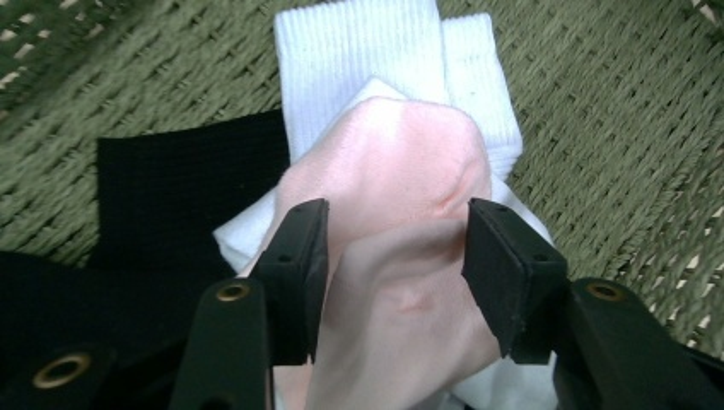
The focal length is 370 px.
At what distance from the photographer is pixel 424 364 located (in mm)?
98

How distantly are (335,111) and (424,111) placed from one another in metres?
0.046

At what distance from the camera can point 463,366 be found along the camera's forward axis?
0.100 meters

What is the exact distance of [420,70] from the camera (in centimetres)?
15.4

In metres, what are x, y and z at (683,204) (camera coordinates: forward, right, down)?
(0.173, 0.152, -0.001)

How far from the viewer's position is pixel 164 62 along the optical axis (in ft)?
0.522

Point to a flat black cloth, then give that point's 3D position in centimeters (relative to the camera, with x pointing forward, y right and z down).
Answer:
(180, 187), at (14.7, -7.3, -0.7)

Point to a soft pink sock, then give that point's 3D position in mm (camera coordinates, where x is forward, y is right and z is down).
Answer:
(402, 197), at (110, 12, -2)

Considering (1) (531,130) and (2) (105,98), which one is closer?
(2) (105,98)

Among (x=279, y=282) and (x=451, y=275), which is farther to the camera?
(x=451, y=275)

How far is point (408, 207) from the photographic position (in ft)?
0.358

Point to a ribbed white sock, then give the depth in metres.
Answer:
(376,52), 0.154 metres

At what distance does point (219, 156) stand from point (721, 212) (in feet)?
0.680

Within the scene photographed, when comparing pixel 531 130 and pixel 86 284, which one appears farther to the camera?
pixel 531 130

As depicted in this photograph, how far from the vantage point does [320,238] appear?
8.7 centimetres

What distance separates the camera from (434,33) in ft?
0.508

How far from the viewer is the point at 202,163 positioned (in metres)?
0.151

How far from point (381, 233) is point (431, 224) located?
0.047 ft

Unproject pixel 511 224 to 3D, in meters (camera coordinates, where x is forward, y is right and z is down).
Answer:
(0.086, 0.035, 0.005)

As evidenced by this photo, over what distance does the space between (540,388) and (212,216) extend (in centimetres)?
14.5
